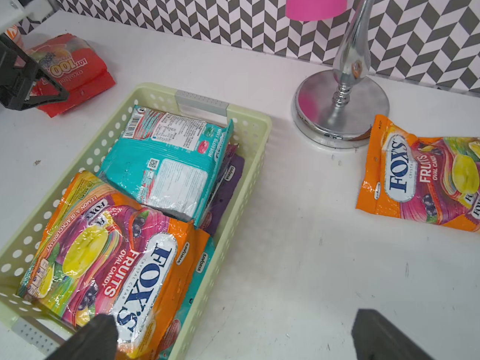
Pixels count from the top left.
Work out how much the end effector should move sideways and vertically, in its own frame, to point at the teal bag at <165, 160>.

left: 73 millimetres and down: 35 millimetres

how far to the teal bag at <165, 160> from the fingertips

240 millimetres

